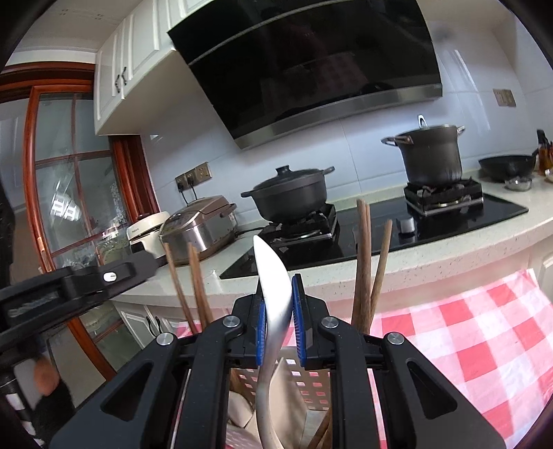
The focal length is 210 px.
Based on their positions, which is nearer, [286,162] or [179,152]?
[286,162]

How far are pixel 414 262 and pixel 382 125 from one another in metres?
0.687

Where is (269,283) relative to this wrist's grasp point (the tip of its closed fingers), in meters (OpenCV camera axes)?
(-0.005, -0.009, -0.025)

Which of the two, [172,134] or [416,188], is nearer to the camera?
[416,188]

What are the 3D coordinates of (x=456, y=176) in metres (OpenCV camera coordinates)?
(0.482, -0.140, 0.412)

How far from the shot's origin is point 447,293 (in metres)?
0.287

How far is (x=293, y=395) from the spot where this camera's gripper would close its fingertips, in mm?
128

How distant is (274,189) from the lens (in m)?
0.570

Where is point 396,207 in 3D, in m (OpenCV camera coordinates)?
(0.383, -0.068, 0.612)

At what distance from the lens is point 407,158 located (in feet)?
1.661

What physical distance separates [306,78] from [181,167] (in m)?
0.831

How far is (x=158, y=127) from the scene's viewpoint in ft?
3.525

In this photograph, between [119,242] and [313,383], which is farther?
[119,242]

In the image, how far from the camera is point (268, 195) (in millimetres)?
588

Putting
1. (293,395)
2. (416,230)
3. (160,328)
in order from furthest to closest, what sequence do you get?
(160,328) > (416,230) > (293,395)

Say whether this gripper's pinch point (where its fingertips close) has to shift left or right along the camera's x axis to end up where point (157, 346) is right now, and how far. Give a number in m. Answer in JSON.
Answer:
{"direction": "left", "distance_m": 0.044}

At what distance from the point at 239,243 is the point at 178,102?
90.1cm

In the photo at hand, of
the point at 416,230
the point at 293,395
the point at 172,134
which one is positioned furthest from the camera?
the point at 172,134

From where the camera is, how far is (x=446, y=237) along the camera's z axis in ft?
1.062

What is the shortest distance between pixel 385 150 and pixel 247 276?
73.3 centimetres

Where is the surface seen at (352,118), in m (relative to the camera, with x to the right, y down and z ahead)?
(0.310, -0.462, 0.771)

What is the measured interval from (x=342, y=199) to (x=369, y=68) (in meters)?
0.558

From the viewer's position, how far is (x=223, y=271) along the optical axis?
573mm

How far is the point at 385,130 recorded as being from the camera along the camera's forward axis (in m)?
0.740

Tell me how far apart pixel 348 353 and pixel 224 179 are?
106.2 centimetres

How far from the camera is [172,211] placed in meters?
1.225

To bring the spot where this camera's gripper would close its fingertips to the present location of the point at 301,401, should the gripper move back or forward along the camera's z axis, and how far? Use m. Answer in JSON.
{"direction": "forward", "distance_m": 0.039}
